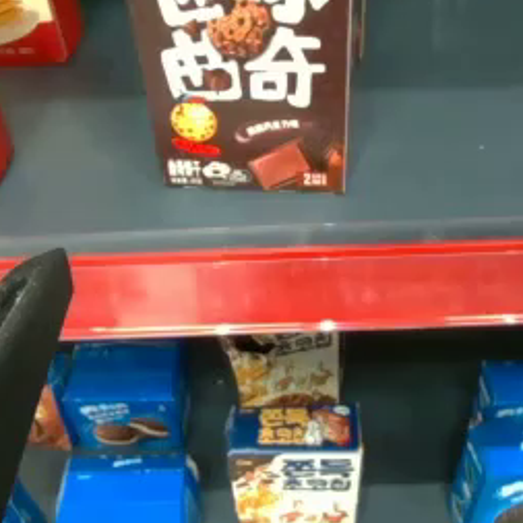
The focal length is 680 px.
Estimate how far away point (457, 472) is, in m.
0.61
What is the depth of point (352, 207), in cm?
31.7
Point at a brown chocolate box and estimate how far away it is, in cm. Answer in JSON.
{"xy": [240, 1], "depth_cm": 26.3}
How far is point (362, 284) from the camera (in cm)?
30.2
